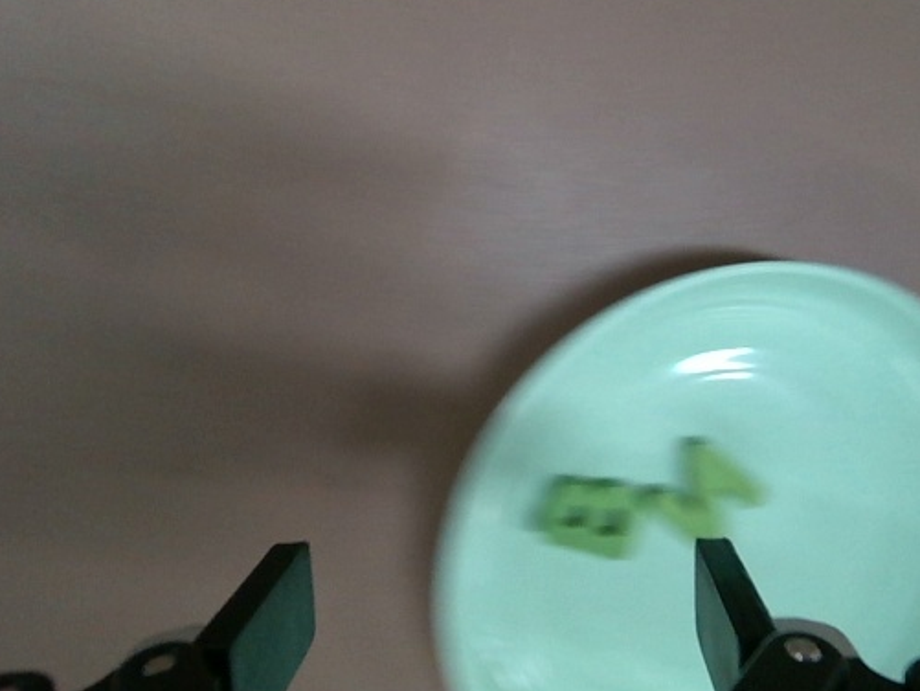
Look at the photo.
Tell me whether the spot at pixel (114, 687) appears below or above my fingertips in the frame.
The spot at pixel (114, 687) appears below the fingertips in the frame.
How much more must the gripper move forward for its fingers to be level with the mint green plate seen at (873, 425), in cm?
8.0 centimetres along the approach axis.
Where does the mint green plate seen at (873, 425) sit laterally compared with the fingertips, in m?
0.123 metres right.
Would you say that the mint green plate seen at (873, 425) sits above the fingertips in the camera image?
Yes.
